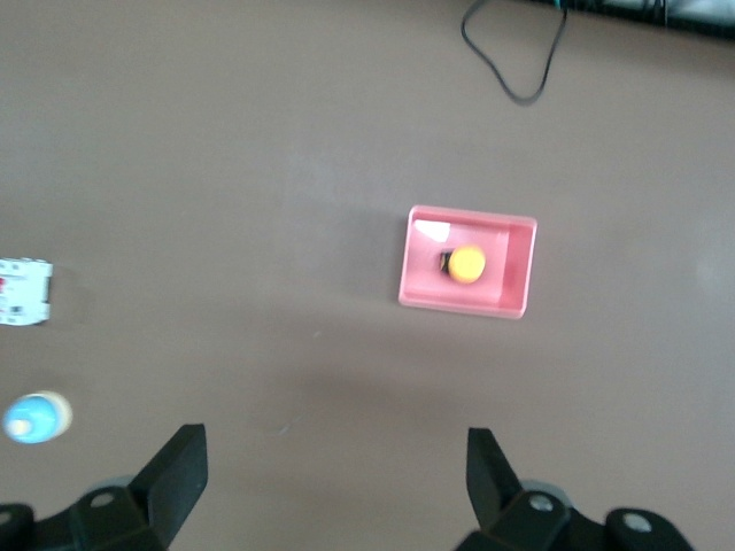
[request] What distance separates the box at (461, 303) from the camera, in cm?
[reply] 53.4
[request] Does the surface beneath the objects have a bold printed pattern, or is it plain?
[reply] It is a plain greyish-brown surface with no bold printed pattern.
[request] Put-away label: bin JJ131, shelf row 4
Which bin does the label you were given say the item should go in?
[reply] Bin JJ131
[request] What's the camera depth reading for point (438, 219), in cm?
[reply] 54.8
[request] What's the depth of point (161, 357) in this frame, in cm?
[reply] 57.8
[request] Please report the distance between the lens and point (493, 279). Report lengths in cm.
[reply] 57.2
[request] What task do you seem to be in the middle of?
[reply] You seem to be sorting or picking up small objects on a table, with one already in a container.
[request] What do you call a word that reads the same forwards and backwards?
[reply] A palindrome
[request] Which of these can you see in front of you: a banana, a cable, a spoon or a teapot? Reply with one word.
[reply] Cable
